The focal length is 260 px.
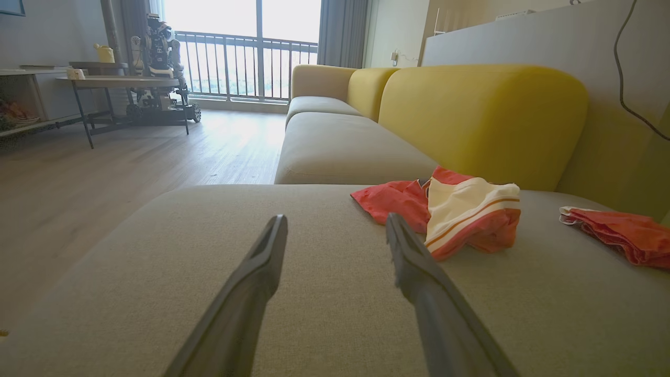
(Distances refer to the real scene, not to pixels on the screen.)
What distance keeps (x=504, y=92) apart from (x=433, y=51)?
1143mm

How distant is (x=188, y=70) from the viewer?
133.63 inches

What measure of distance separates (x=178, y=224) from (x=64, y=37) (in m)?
2.956

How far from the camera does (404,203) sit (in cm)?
40.7

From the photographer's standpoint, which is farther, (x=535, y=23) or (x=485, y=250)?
(x=535, y=23)

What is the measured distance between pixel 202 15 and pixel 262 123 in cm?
176.8

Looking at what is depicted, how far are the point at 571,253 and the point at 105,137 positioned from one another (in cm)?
274.6

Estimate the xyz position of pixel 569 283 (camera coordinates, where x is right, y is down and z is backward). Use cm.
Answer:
(31.0, 13.4, -32.1)

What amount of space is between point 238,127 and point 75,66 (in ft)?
4.428

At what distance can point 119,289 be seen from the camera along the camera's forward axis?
0.903 ft

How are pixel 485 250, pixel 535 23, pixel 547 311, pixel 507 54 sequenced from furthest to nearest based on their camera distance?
pixel 507 54
pixel 535 23
pixel 485 250
pixel 547 311

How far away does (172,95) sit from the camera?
2.608 metres

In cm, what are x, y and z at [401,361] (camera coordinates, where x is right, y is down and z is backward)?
(6.3, 16.3, -22.8)

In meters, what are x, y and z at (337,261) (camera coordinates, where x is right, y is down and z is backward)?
(0.006, 0.103, -0.327)

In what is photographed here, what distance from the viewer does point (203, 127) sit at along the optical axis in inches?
99.32

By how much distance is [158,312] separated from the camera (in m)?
0.252

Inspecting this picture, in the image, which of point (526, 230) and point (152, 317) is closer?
point (152, 317)

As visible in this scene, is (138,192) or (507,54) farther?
(138,192)

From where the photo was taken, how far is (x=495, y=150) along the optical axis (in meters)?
0.743

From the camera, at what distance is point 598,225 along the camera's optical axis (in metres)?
0.414

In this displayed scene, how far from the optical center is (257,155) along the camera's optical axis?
1.895m

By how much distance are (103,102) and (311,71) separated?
193.5 cm

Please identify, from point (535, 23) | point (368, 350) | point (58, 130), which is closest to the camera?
point (368, 350)
